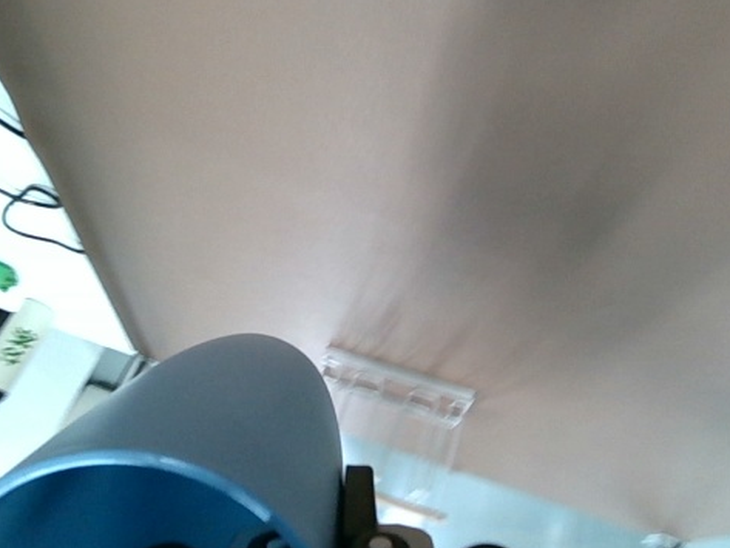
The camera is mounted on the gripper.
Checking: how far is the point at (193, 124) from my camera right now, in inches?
21.4 in
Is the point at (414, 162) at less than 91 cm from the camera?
yes
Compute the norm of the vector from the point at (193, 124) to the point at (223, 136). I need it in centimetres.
2.8 cm
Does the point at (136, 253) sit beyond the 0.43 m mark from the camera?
yes
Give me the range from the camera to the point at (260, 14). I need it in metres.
0.419 m
